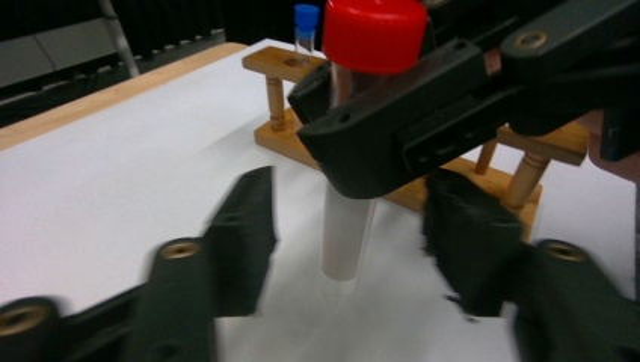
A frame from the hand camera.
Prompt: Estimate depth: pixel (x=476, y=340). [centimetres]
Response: ~18.0 centimetres

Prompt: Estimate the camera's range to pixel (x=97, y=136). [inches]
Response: ~13.1 inches

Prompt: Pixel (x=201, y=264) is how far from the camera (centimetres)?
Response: ~7.7 centimetres

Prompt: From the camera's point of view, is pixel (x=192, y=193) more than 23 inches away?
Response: no

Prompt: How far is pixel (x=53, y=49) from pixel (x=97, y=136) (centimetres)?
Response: ~145.2 centimetres

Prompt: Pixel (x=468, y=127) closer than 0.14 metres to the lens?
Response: yes

